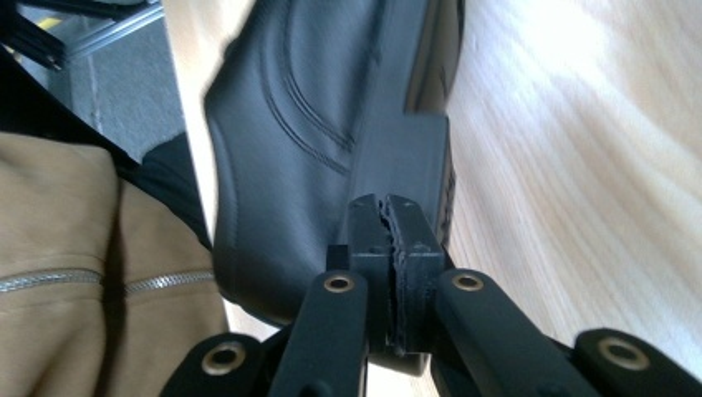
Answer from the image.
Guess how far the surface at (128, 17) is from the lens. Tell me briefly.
The depth is 1248 millimetres.
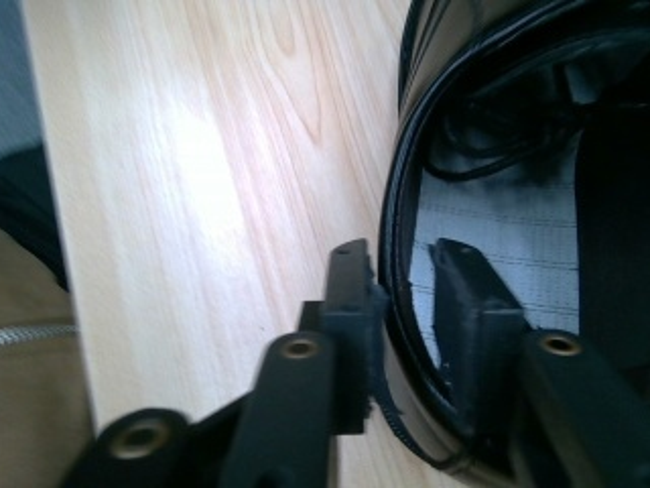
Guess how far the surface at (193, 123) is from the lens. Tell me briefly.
The depth is 215 millimetres.
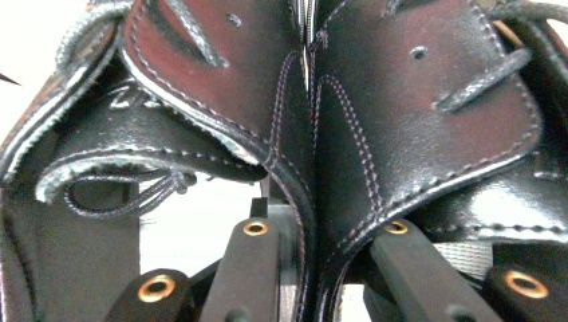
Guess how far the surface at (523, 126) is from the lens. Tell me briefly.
The depth is 66 millimetres.
